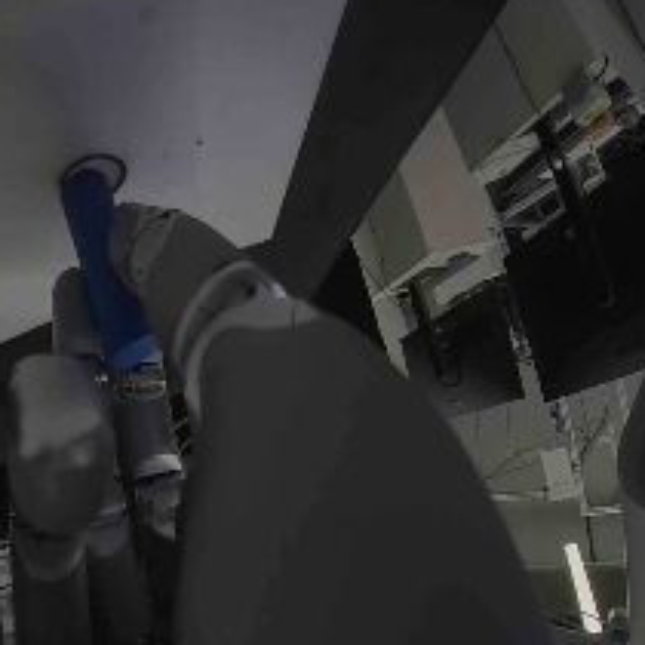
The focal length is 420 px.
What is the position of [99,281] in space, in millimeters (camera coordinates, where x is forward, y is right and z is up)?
(108, -64, 11)

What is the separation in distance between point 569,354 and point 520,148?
0.42 meters

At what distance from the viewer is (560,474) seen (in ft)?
7.88

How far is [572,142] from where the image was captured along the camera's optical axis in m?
0.93

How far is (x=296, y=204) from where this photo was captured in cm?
22.3

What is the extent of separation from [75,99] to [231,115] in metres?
0.06

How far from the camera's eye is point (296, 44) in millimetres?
120

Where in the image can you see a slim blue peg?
(102,293)

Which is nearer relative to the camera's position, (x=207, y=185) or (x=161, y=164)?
(x=161, y=164)

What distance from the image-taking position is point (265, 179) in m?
0.18

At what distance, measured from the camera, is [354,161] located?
0.688 ft

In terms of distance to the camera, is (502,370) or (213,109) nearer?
(213,109)

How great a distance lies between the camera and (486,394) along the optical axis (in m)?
1.55

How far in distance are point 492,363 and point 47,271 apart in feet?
5.20

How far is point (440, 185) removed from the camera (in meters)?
1.49

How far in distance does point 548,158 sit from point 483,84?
0.20 meters

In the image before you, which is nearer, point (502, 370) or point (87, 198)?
point (87, 198)

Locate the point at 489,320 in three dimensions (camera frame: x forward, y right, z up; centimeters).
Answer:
(153.6, 63.5, 1.8)
